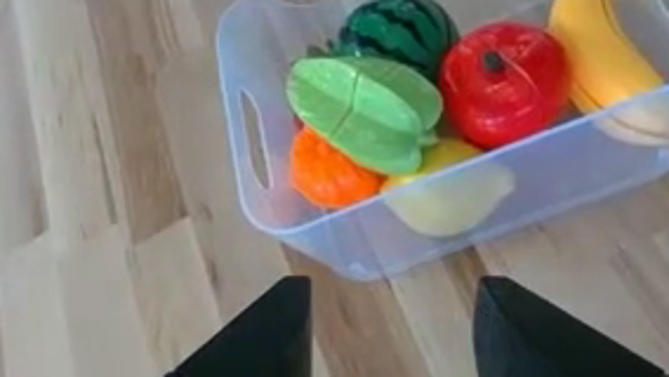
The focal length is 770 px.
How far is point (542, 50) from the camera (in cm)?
32.6
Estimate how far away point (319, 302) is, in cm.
37.2
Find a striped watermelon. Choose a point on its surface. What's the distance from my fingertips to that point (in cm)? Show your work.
Where the fingertips would meet: at (409, 318), depth ≈ 11.0 cm
Striped watermelon: at (396, 27), depth ≈ 35.0 cm
Forward = object depth − fingertip depth = 35.0 − 11.0 = 24.0 cm
Right of the fingertips ≈ 1.7 cm
Down from the fingertips ≈ -9.1 cm
Straight-line distance = √(forward² + right² + down²) = √(24.0² + 1.7² + (-9.1)²) = 25.7 cm
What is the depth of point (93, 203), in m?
0.46
